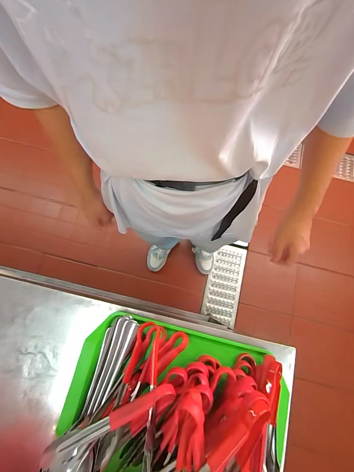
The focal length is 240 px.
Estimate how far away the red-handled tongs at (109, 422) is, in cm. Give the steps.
Opposite edges: (48, 453), (174, 388)
Actual size ≈ 23.4 cm
Size in the image = √((174 − 48)² + (453 − 388)²) = 142 px
Depth = focal length × actual size / size in the image = 240 × 23.4 / 142 = 39.5 cm
